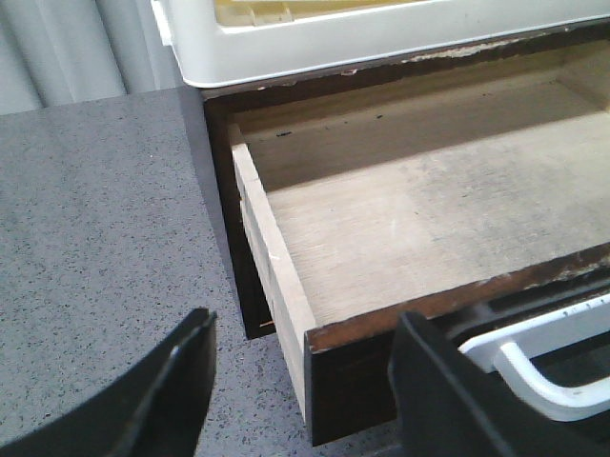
> How far is the drawer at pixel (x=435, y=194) from where the picture was taken?
A. 32.2 centimeters
B. 70.6 centimeters
A
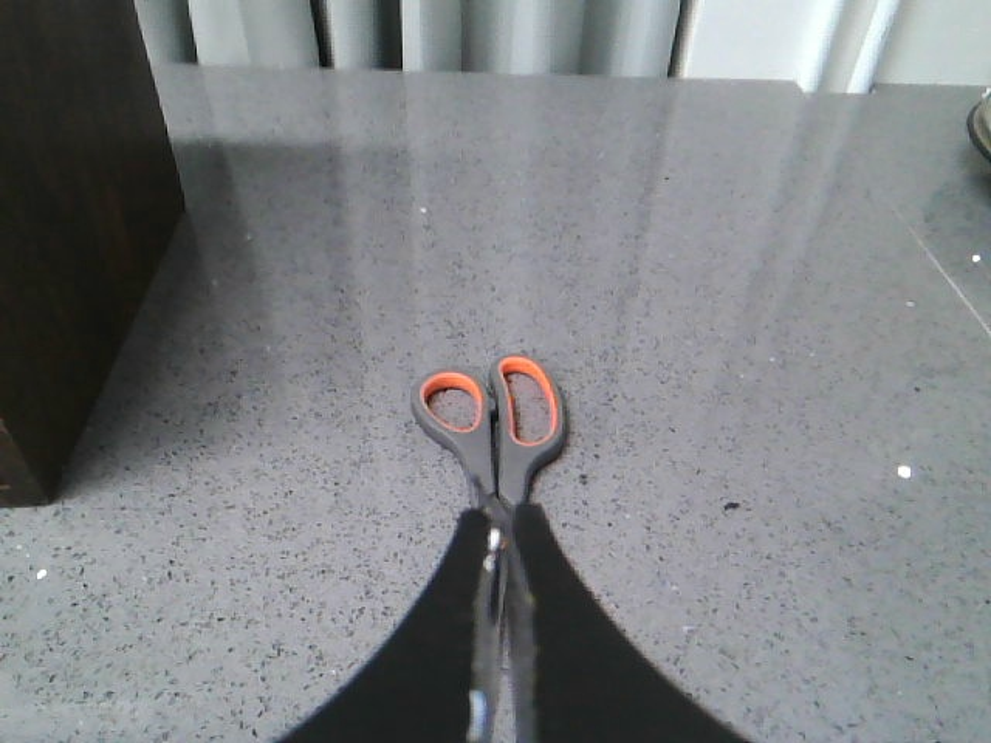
> How far is the scissors at pixel (x=504, y=579) from where the picture was taken?
A. 9.6 centimeters
B. 5.7 centimeters
A
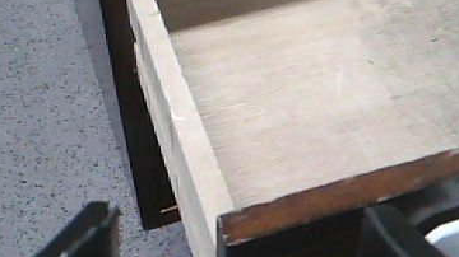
> How far is the drawer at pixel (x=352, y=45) from where the picture was taken?
A. 32.0 centimeters
B. 65.9 centimeters
A
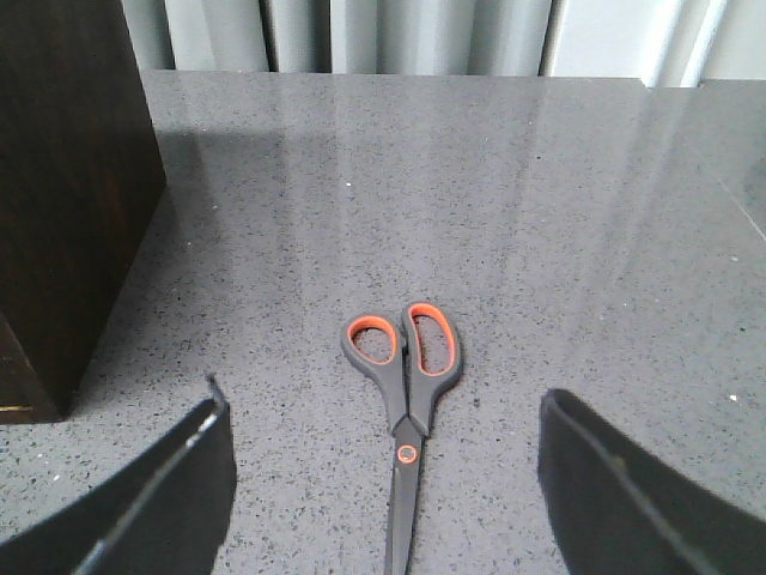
> How far is the scissors from where the picture was taken?
A. 119.2 centimeters
B. 63.7 centimeters
C. 34.1 centimeters
D. 18.2 centimeters
C
